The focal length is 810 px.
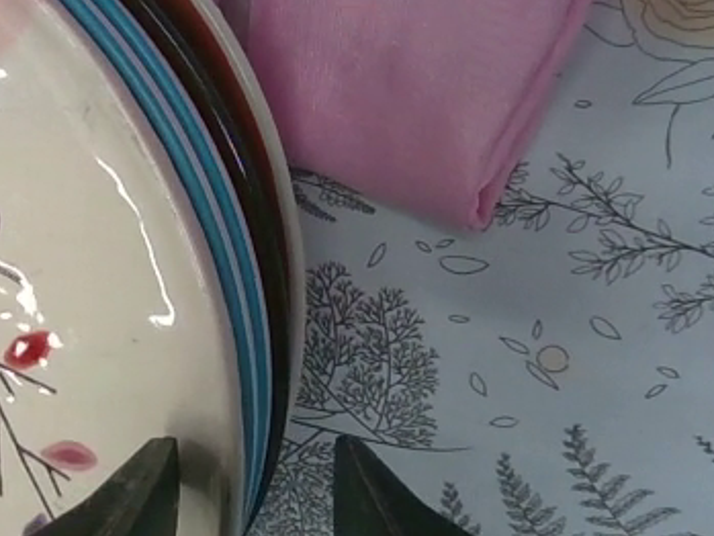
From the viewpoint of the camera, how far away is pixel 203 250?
0.133m

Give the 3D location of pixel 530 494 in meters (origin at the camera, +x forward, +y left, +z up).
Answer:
(0.213, -0.046, -0.060)

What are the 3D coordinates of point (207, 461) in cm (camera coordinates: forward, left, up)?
(14.0, 2.7, -3.5)

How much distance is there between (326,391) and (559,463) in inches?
2.48

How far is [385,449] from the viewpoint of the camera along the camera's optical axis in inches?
8.64

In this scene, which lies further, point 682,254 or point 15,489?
point 682,254

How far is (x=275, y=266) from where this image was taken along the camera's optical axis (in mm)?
164

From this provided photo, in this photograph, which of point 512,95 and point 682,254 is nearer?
point 512,95

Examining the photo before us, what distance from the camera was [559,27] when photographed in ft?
0.508

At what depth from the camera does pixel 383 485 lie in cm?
11.3

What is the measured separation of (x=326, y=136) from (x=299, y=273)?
3.2cm

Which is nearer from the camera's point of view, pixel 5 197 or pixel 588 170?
pixel 5 197

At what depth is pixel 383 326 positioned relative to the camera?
20.8 cm

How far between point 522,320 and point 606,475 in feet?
0.154

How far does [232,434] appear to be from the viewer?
136mm

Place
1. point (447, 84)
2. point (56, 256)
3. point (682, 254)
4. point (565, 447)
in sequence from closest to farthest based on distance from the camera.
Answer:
point (56, 256) → point (447, 84) → point (682, 254) → point (565, 447)

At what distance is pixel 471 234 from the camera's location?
0.195 meters

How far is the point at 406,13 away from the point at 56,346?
9.5 cm

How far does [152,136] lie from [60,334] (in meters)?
0.043

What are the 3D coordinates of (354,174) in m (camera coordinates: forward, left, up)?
(0.186, 0.001, 0.021)

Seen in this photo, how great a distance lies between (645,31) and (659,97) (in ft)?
0.044

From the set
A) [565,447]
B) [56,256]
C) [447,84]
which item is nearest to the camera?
[56,256]

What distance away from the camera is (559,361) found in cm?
20.0
